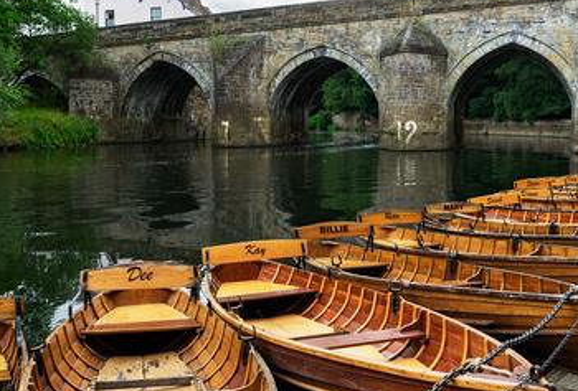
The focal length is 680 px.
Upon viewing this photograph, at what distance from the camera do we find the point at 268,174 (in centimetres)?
1988

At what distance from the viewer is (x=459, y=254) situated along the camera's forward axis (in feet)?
21.2

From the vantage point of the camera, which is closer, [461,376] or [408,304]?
[461,376]

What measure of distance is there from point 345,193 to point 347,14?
1312cm

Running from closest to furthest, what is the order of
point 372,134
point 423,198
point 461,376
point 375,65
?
1. point 461,376
2. point 423,198
3. point 375,65
4. point 372,134

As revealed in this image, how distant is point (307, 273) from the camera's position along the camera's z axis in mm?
6327

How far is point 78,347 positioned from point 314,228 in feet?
10.7

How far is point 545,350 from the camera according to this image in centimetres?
514

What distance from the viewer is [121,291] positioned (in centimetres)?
622

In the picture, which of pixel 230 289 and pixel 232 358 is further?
pixel 230 289

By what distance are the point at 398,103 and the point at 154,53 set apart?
42.2 ft

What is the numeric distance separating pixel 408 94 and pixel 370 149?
18.9 ft

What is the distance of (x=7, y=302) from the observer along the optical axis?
16.9 ft

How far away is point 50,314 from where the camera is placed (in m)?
7.11

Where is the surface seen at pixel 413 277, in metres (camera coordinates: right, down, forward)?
(1.21, 0.80, 6.70)

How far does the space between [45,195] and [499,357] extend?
42.7 ft

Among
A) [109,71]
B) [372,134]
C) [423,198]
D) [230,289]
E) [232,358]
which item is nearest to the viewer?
[232,358]

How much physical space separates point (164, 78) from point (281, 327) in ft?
99.7

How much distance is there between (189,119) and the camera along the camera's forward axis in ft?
131

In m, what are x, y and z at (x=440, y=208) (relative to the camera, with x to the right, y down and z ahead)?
(2.11, 0.18, 9.55)

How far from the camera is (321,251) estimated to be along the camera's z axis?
24.6 feet

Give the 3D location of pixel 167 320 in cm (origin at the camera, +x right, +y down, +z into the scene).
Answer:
(-96, 99, 546)

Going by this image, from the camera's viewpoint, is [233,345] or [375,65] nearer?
[233,345]
